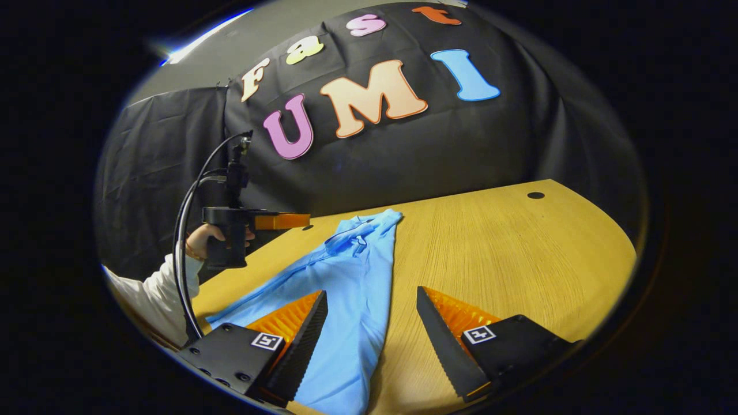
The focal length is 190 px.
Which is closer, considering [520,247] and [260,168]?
[520,247]

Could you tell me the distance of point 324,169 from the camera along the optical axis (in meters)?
0.736

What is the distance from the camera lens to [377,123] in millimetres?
596

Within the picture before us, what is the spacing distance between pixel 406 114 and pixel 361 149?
226 mm

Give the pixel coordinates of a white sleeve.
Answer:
(150, 293)

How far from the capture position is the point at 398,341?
6.52 inches

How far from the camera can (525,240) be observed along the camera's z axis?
0.243 metres

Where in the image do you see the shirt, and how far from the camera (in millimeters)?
[357,276], 316 millimeters

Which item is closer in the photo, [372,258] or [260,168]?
[372,258]

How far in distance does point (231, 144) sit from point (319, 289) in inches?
42.92

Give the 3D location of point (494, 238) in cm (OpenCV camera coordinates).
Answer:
(24.3, 5.6, 29.4)

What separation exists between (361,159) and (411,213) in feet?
0.985

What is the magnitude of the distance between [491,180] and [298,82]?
94.2 cm

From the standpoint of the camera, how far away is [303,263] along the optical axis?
0.408 m

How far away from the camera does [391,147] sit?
619mm

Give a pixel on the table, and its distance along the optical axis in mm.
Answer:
[507,248], 252 mm

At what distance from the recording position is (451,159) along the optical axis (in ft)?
1.853

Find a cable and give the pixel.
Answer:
(184, 231)

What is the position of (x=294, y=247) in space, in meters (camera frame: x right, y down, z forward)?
(-0.246, 0.133, 0.574)

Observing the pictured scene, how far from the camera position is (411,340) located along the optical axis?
16.2 centimetres

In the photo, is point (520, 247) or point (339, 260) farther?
point (339, 260)
